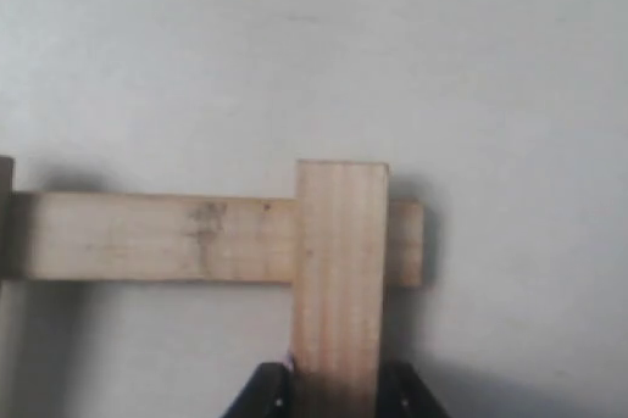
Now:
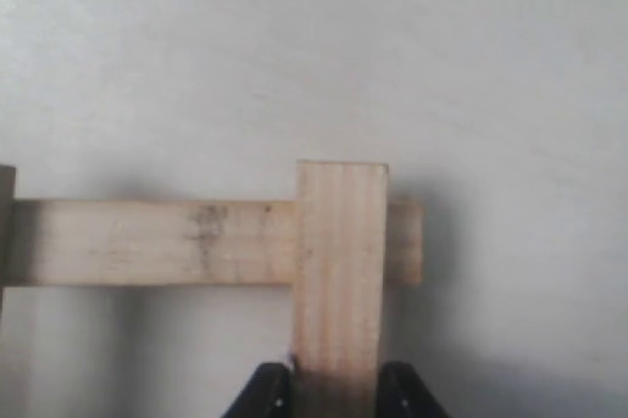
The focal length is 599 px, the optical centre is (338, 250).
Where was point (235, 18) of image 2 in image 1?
[539, 303]
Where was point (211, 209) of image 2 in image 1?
moved
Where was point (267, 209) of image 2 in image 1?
moved
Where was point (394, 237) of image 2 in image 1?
moved
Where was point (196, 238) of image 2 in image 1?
moved
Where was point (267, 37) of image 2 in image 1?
[573, 323]
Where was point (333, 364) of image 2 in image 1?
moved
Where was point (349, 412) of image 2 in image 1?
on the gripper
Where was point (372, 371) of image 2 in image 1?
on the gripper
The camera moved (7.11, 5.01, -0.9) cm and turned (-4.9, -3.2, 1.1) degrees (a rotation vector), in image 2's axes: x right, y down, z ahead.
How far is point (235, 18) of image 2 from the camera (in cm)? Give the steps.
Match in image 1: (539, 303)
Lens distortion: small
Without the rotation = (539, 303) rotated by (4.9, 3.2, -1.1) degrees = (577, 248)
Shift in x = 577 - 235 = 342 px
Pixels from centre = 577 - 338 = 239 px
Depth = (focal length * move right - pixels from centre * move ahead) / shift = (599 * 7.11 - 239 * (-0.9)) / 342 = (4258.89 - (-215.1)) / 342 = 4473.99 / 342 = 13.1 cm
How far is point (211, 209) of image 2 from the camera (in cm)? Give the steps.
Match in image 1: it moved, so can't triangulate
Depth by eye: about 10.9 cm
